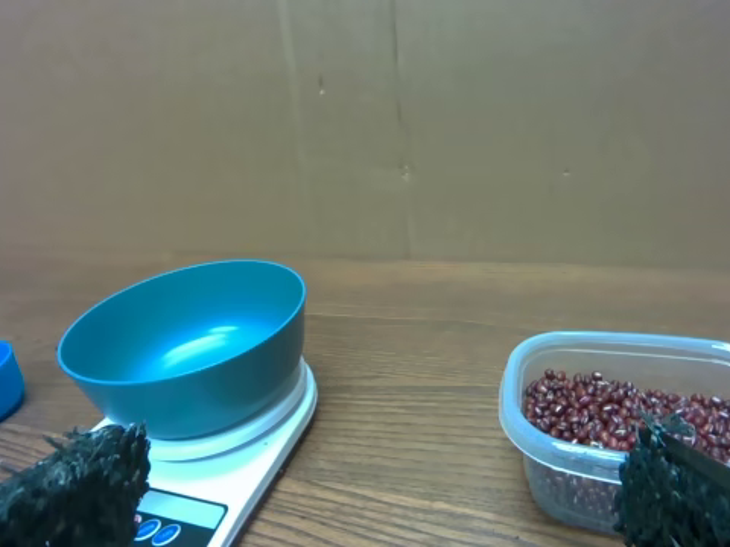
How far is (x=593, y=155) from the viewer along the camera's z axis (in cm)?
53.6

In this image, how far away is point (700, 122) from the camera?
489 millimetres

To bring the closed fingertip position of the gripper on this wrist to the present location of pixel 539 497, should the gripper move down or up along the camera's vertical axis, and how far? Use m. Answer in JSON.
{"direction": "down", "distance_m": 0.095}

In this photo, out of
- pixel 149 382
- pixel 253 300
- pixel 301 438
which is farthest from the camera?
pixel 253 300

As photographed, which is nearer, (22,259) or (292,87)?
(292,87)

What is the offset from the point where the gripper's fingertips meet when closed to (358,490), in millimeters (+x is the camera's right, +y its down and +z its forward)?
(-9, 107, 229)

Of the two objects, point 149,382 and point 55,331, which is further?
point 55,331

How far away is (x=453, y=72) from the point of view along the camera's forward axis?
550 millimetres

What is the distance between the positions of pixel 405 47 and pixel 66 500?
571mm

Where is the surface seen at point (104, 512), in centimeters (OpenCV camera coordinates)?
(-4.3, 3.9, 8.3)

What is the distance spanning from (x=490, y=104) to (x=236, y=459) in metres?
0.447

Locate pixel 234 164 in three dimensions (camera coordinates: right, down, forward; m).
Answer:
(-0.180, -0.151, 0.696)

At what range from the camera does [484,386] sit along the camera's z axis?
0.404 metres

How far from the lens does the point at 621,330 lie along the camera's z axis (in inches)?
17.96

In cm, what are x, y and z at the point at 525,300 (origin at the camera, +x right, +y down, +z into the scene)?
(17.5, 2.9, 52.8)

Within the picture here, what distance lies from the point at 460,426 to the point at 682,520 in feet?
0.982

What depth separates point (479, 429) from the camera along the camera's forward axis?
0.360 metres

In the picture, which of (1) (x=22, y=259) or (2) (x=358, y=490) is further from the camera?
(1) (x=22, y=259)

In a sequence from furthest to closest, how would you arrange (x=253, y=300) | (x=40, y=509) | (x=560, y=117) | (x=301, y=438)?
(x=560, y=117)
(x=253, y=300)
(x=301, y=438)
(x=40, y=509)

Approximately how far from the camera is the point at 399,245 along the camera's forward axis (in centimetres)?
66.3

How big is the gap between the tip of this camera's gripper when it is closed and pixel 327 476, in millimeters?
265

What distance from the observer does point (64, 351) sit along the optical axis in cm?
33.0

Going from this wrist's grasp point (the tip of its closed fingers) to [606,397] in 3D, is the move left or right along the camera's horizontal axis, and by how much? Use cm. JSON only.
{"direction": "right", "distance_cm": 15.0}

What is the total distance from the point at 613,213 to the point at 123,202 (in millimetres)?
707

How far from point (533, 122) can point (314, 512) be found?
45.3 centimetres

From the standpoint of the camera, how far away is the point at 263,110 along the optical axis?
64.8 cm

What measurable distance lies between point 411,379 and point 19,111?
2.492 feet
